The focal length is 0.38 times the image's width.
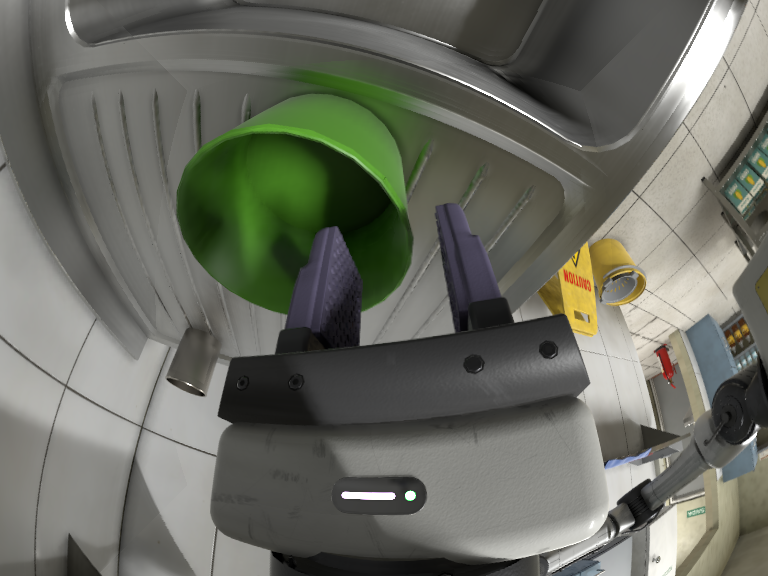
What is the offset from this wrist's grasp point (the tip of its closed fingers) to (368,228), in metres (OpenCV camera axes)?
(-0.018, -0.031, 0.107)

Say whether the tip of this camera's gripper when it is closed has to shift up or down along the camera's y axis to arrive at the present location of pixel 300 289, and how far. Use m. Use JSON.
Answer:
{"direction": "down", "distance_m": 0.019}

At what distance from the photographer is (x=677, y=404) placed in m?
2.403

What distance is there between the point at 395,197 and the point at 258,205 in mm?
151

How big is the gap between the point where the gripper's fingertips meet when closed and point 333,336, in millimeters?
53

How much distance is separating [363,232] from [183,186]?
0.147 m

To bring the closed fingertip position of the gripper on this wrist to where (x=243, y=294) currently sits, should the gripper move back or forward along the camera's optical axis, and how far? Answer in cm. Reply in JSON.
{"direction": "forward", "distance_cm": 6.4}

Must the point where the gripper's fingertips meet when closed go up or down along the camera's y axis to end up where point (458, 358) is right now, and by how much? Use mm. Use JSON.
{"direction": "down", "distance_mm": 34}

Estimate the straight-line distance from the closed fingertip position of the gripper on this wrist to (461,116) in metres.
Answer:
0.107

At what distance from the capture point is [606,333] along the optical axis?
1317mm

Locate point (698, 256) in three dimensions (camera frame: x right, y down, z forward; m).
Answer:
(2.260, -0.226, 1.198)

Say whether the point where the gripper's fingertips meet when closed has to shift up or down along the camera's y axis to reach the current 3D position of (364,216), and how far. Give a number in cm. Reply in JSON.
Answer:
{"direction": "up", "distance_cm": 4.1}

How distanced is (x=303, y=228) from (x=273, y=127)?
0.500 feet

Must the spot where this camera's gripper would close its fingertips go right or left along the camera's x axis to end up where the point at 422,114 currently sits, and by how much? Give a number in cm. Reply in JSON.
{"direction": "right", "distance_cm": 2.1}

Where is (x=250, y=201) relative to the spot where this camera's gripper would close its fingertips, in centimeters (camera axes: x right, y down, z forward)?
(-11.4, -5.2, 8.3)

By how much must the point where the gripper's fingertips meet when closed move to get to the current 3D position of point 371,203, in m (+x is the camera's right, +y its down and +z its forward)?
(-0.015, -0.049, 0.094)

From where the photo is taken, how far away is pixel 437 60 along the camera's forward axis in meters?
0.176

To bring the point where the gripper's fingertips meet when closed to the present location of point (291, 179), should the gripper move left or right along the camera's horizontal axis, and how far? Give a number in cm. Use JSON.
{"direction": "left", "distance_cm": 7.7}

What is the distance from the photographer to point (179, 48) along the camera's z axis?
0.115 m

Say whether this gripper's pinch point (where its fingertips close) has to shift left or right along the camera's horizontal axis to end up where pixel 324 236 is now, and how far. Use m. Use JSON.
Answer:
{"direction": "left", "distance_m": 0.029}
